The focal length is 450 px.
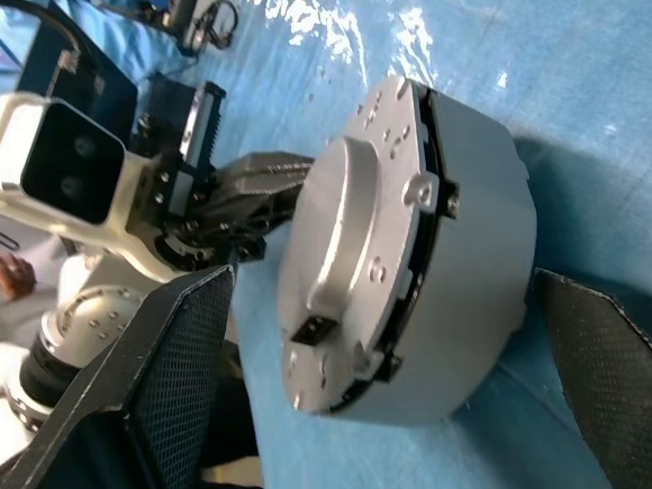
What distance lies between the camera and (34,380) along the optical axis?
273 mm

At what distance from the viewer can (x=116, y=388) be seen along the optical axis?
61mm

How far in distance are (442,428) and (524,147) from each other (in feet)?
0.274

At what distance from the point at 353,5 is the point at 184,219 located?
16.3cm

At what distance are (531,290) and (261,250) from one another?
0.132m

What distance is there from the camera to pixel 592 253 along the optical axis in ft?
0.331

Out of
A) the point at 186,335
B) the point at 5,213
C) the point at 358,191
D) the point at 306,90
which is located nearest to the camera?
the point at 186,335

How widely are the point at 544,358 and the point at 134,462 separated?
88 millimetres

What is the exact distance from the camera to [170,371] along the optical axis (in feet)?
0.227

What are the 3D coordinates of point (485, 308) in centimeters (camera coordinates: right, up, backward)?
(3.1, -1.3, -8.7)

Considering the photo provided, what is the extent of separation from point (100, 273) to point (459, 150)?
225 mm

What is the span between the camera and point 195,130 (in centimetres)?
20.0

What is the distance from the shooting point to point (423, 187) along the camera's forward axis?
83mm

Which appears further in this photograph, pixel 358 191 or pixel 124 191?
pixel 124 191

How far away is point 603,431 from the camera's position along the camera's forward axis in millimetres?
74

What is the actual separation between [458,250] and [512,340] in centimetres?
4.2

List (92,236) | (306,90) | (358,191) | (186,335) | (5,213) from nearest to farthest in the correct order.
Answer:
(186,335), (358,191), (5,213), (92,236), (306,90)

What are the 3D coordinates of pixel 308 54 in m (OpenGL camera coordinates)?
(-0.012, 0.131, -0.305)

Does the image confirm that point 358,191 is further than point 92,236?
No

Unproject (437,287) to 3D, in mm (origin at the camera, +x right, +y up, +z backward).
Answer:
(21, -8, -83)

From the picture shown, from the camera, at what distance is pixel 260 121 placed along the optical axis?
37.8 centimetres

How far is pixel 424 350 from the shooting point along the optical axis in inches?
3.52

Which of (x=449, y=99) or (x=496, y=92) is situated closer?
(x=449, y=99)
